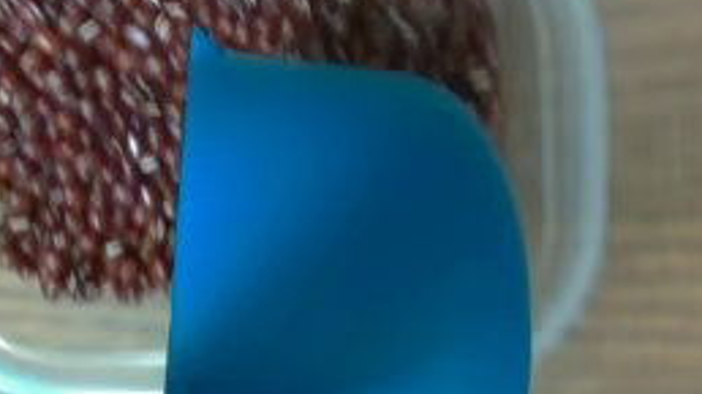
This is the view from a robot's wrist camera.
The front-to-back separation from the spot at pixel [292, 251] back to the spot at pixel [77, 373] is 4.0 in.
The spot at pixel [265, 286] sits 3.9 in from the camera.
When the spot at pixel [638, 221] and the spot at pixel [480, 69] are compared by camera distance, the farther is the spot at pixel [638, 221].
